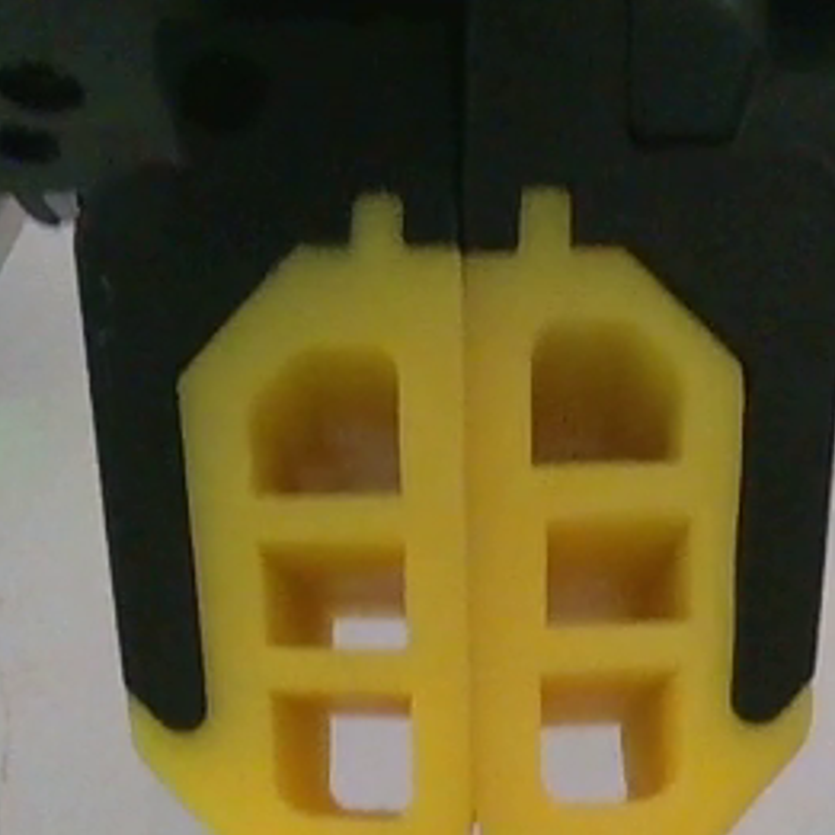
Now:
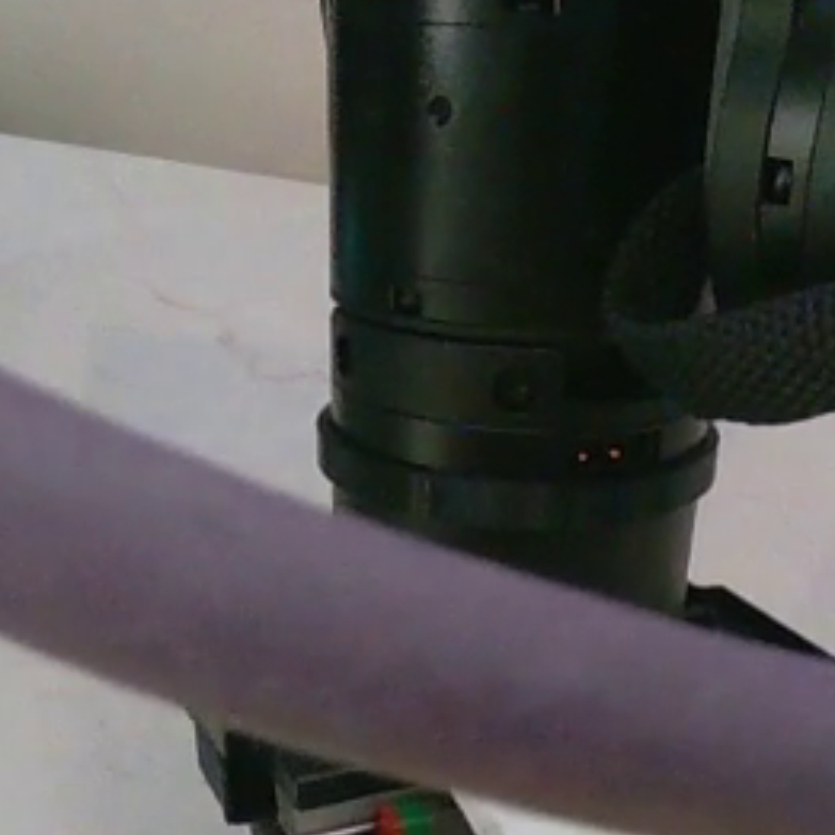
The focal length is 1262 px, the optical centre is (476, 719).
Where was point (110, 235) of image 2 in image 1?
hidden
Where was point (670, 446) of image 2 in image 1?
moved
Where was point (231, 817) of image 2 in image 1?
moved
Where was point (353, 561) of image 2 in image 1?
moved
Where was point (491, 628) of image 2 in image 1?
moved
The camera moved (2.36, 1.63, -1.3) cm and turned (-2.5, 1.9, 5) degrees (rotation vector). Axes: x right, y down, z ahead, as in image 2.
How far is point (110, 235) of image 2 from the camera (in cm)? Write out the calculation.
In image 1: hidden, so can't triangulate
Depth by eye ~ 52.3 cm
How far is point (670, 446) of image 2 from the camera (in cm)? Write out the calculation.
In image 1: it moved, so can't triangulate
Depth by eye ~ 17.1 cm
